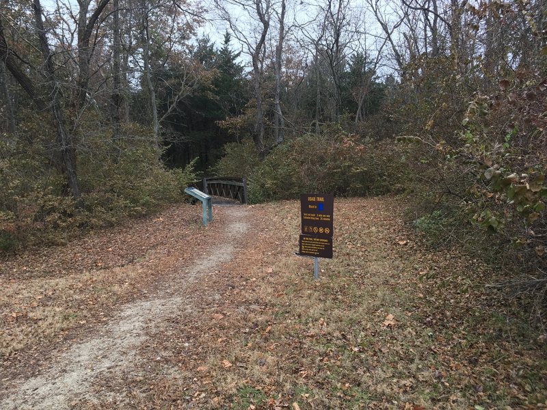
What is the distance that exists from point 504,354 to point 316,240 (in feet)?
9.51

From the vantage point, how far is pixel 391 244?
7539 millimetres

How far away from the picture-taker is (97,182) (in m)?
11.0

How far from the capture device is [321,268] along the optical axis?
256 inches

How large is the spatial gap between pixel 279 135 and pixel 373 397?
1861cm

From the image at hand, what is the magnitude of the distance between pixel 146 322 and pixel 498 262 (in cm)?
520

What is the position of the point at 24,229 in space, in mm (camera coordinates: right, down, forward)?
(-6106, 611, 8617)

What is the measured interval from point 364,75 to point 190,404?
25667 millimetres

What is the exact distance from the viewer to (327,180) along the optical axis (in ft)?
46.1

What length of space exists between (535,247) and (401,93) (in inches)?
515

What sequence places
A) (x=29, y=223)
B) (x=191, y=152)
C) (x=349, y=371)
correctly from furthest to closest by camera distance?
(x=191, y=152)
(x=29, y=223)
(x=349, y=371)

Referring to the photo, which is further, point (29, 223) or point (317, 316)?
point (29, 223)

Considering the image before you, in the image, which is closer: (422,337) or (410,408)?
(410,408)

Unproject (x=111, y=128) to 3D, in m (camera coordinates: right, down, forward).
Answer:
(-5.47, -2.59, 11.85)

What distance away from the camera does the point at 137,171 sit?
484 inches

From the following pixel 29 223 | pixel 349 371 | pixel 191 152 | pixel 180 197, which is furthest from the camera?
pixel 191 152

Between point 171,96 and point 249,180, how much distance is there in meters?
13.6

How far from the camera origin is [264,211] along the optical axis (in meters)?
12.6

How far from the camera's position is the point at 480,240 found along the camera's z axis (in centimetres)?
443

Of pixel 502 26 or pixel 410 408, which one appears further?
pixel 502 26

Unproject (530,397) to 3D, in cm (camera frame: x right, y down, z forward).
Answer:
(219, 164, 300)

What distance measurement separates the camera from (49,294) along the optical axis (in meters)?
6.04

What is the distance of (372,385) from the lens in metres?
3.40
